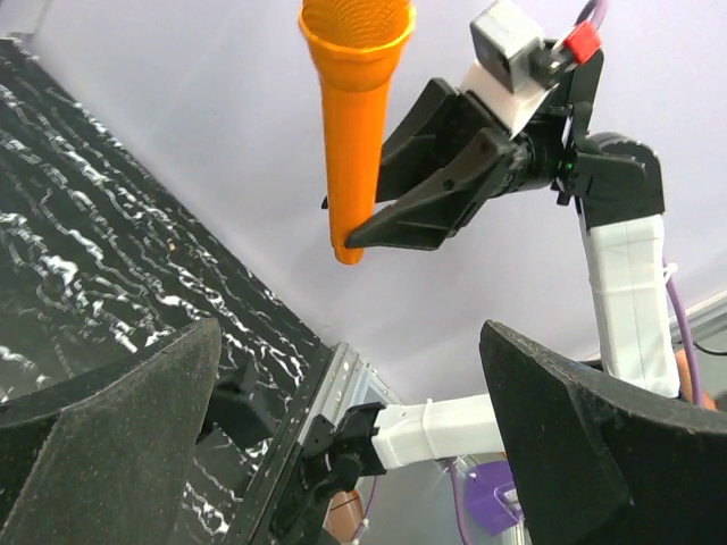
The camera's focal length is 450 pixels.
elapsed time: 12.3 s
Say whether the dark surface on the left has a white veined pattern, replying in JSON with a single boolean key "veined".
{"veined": true}
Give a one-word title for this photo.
Robotics
distance camera the orange microphone at (356, 114)
In mm, please. Just the number.
221
Which would the camera see as farther away: point (150, 131) or point (35, 472)?
point (150, 131)
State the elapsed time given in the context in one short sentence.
The elapsed time is 12.3 s.
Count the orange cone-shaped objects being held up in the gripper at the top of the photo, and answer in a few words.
Just one
How far back is point (493, 240) relative to point (658, 267), as seen by the camera, in mm? Just the number.
342
